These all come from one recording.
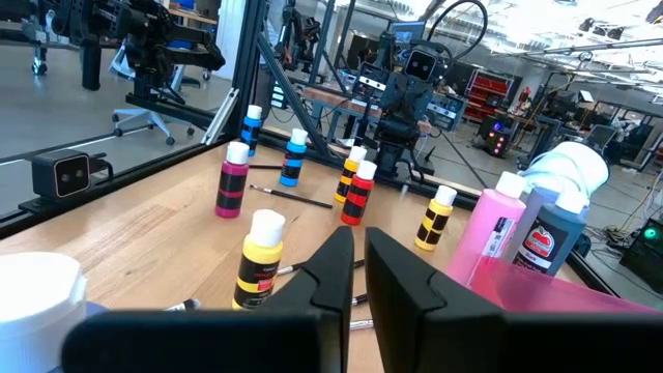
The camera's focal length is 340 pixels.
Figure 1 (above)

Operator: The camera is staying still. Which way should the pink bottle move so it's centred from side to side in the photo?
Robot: left
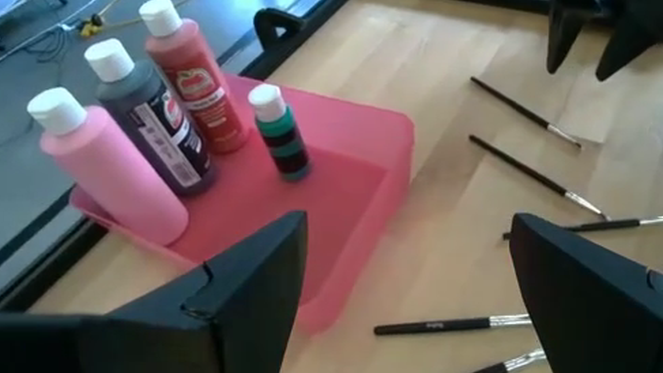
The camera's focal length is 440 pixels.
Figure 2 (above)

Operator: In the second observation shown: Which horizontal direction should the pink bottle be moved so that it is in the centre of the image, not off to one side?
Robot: right
